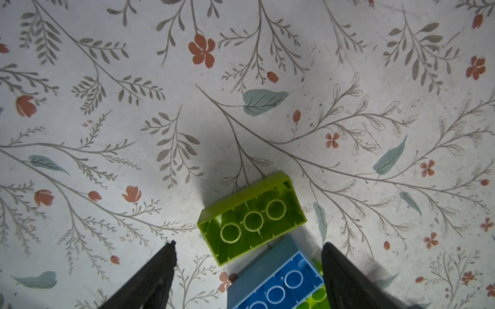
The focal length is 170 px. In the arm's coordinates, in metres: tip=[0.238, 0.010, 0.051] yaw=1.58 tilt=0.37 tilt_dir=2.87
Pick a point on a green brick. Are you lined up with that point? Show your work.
Green brick: at (252, 216)
Where the gripper would land: (244, 233)
Error right in the image ≈ 0.006 m
Error up in the image ≈ 0.008 m
Image right, in the arm's axes = (cos(yaw), sin(yaw)) = (cos(1.58), sin(1.58)) = (-0.009, 1.000)
Image up, in the arm's axes = (-sin(yaw), cos(yaw)) = (-1.000, -0.009)
Move = error right * image right + error up * image up = 0.006 * (-0.009, 1.000) + 0.008 * (-1.000, -0.009) = (-0.008, 0.006) m
Target = tip + move = (0.238, 0.010) + (-0.008, 0.006) = (0.230, 0.016) m
Length of the move = sqrt((-0.008)^2 + 0.006^2) = 0.010 m
Lined up (within 0.02 m)? 0.010 < 0.02, so yes
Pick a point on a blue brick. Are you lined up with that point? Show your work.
Blue brick: at (278, 281)
Where the gripper would land: (244, 233)
Error right in the image ≈ 0.025 m
Error up in the image ≈ -0.036 m
Image right, in the arm's axes = (cos(yaw), sin(yaw)) = (cos(1.58), sin(1.58)) = (-0.009, 1.000)
Image up, in the arm's axes = (-sin(yaw), cos(yaw)) = (-1.000, -0.009)
Move = error right * image right + error up * image up = 0.025 * (-0.009, 1.000) + (-0.036) * (-1.000, -0.009) = (0.036, 0.025) m
Target = tip + move = (0.238, 0.010) + (0.036, 0.025) = (0.274, 0.035) m
Length of the move = sqrt(0.036^2 + 0.025^2) = 0.044 m
Lined up (within 0.02 m)? 0.044 >= 0.02, so no
